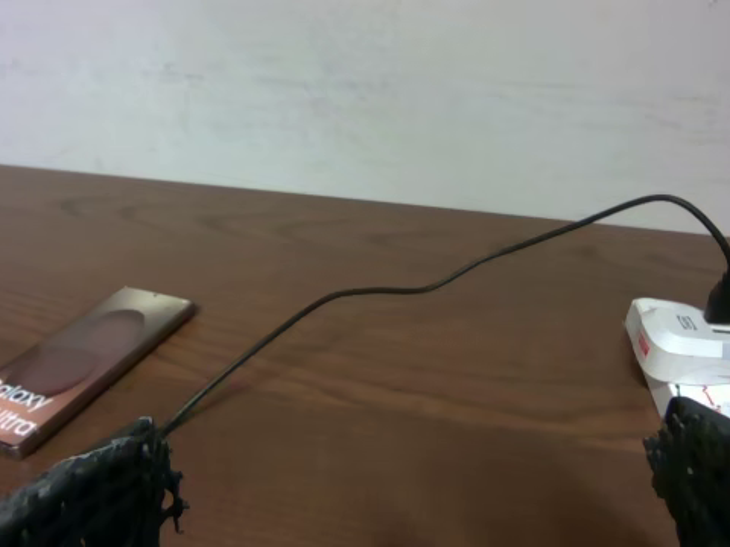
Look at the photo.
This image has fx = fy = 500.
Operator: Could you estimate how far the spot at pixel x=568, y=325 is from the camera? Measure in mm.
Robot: Approximately 397 mm.
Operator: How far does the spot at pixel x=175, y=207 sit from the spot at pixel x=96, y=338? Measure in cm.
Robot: Approximately 26.5 cm.
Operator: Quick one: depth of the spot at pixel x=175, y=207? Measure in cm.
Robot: Maybe 61.7 cm.
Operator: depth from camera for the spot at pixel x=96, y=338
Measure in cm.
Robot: About 38.8 cm from the camera.
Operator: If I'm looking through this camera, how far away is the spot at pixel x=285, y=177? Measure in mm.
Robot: 643 mm or so.
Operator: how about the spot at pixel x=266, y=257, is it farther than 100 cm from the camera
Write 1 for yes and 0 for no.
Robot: 0
